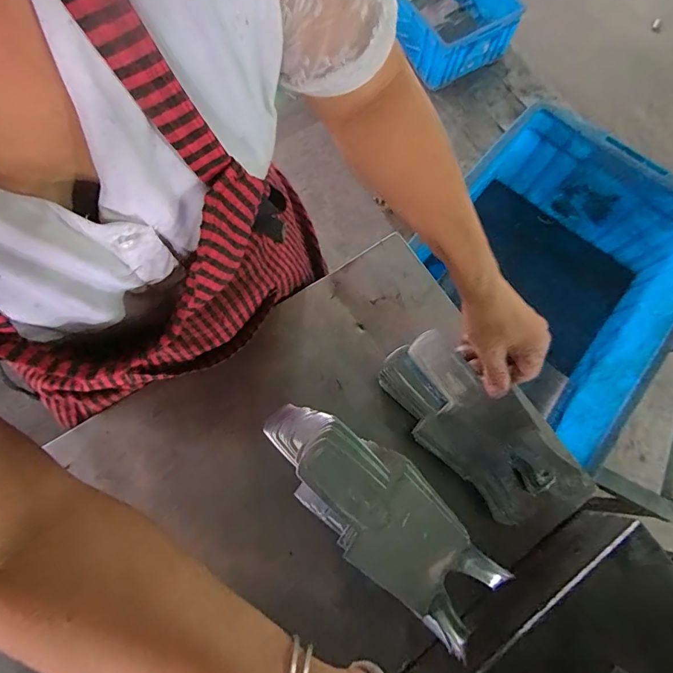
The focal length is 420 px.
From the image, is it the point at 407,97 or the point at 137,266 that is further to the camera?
the point at 407,97

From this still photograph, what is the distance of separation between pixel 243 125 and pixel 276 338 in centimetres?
27.4

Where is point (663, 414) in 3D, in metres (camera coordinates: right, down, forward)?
(0.880, 0.206, 1.172)

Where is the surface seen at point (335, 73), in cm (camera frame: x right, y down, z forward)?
(-0.1, -16.9, 25.7)

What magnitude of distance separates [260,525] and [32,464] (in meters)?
0.225

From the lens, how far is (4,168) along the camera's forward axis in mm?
171

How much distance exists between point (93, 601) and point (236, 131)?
0.852 ft

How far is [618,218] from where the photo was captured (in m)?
0.638

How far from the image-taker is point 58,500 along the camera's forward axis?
24.0 centimetres

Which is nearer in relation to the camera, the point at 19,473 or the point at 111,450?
the point at 19,473

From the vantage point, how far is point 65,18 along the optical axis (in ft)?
0.461

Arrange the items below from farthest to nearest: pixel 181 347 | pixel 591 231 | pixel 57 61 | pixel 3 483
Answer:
pixel 591 231 → pixel 181 347 → pixel 3 483 → pixel 57 61

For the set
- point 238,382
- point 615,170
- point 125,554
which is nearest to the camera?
point 125,554

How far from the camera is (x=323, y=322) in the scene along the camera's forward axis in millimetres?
472

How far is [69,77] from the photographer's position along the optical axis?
0.505 feet

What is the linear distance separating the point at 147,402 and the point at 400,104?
1.232ft

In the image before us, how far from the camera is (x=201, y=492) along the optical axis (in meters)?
0.416

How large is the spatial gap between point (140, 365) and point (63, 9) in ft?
1.004

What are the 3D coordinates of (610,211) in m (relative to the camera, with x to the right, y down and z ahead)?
(0.417, -0.192, 0.638)

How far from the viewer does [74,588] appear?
0.220 m

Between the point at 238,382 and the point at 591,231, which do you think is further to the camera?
the point at 591,231

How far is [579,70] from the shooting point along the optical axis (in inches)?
67.94

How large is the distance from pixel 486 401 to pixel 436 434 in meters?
0.060
